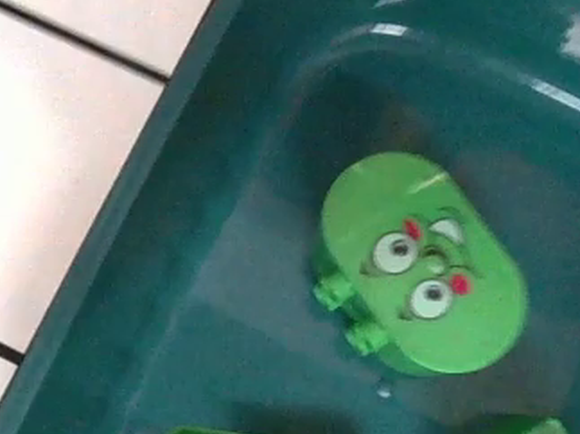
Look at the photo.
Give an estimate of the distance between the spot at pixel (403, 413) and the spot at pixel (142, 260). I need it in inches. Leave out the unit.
3.6
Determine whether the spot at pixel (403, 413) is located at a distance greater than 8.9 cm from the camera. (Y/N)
Y
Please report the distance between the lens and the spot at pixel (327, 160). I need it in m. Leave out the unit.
0.226
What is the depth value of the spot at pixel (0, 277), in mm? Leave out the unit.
213
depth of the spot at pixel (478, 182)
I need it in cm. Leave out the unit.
22.8
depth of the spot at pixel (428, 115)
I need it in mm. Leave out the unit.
232
